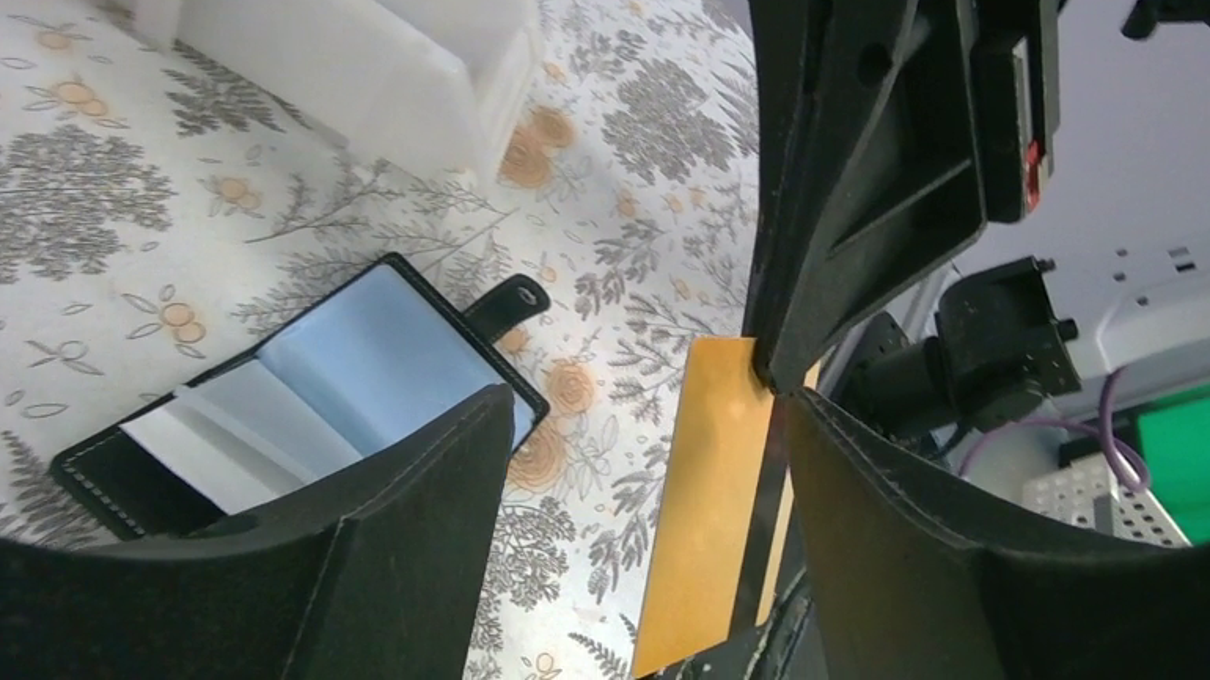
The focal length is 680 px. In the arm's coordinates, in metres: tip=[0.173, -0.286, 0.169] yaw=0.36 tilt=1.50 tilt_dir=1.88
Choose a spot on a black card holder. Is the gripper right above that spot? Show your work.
Black card holder: pixel (117, 479)
Spot straight below the gripper: (386, 553)
Gap right in the image ≈ -0.088 m
Gap up in the image ≈ -0.003 m
Image right, in the arm's axes = (cos(yaw), sin(yaw)) = (cos(0.36), sin(0.36)) = (0.936, 0.352)
Image up, in the arm's axes = (-sin(yaw), cos(yaw)) = (-0.352, 0.936)
Move = gap right × image right + gap up × image up = -0.088 × (0.936, 0.352) + (-0.003) × (-0.352, 0.936) = (-0.081, -0.034) m
Goal = tip + move = (0.173, -0.286) + (-0.081, -0.034) = (0.092, -0.320) m
Length of the move = √((-0.081)² + (-0.034)²) = 0.088 m
Lined up (within 0.02 m)? 0.088 ≥ 0.02, so no
